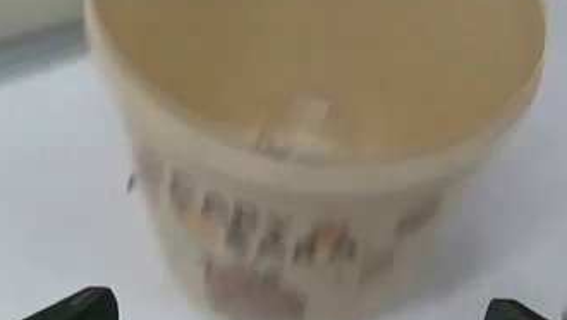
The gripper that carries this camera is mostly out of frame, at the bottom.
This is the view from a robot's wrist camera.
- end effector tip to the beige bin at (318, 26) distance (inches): 14.4
